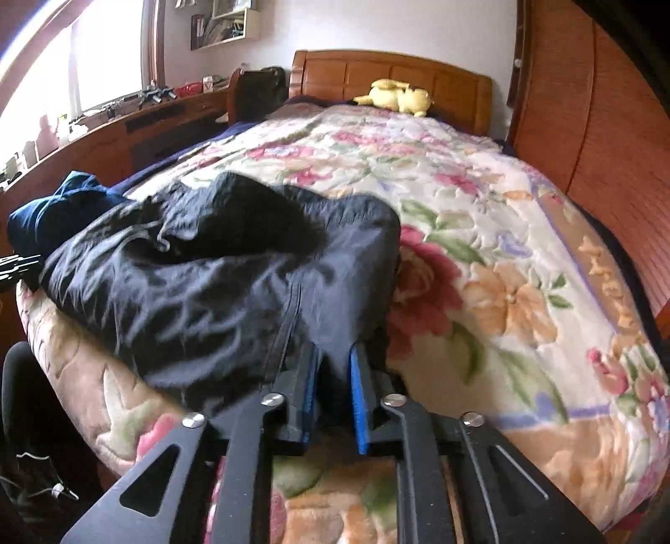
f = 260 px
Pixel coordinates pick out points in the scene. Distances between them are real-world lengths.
The distance of point (237, 111) from point (529, 184) is about 1.416 meters.
Measured point to point, point (449, 374) and point (521, 127) are 1.445 meters apart.
The photo places point (449, 374) at a depth of 0.219 meters.
Point (429, 103) appears at a camera distance of 1.268 meters.
The camera sees point (245, 91) at a depth of 1.101 meters.
